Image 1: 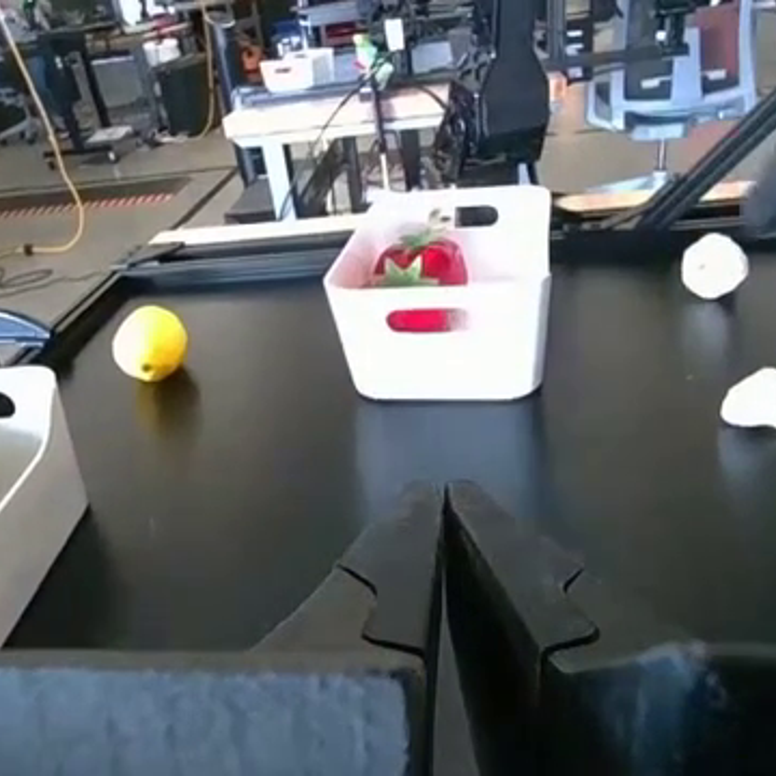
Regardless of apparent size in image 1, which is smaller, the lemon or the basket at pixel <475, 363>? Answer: the lemon
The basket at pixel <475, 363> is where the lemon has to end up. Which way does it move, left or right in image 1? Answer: right
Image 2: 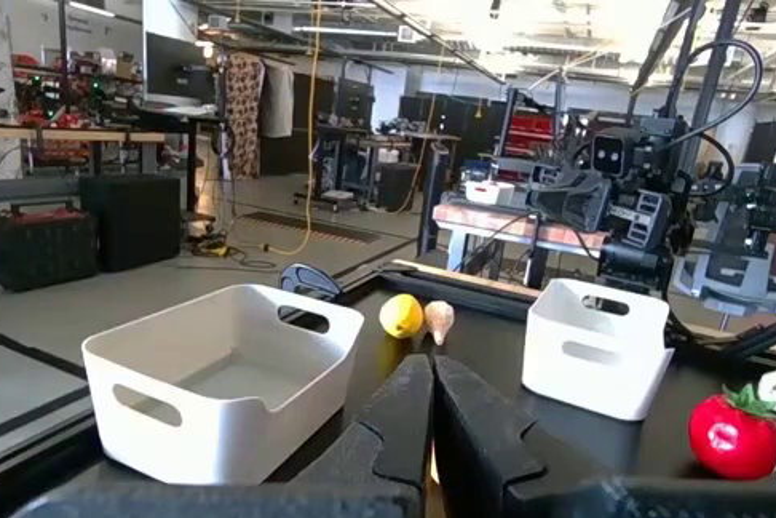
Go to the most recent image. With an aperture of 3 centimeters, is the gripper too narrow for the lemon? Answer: yep
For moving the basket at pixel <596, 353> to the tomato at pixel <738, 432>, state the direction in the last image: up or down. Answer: down
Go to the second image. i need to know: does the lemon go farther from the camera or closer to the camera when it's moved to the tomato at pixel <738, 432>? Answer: closer
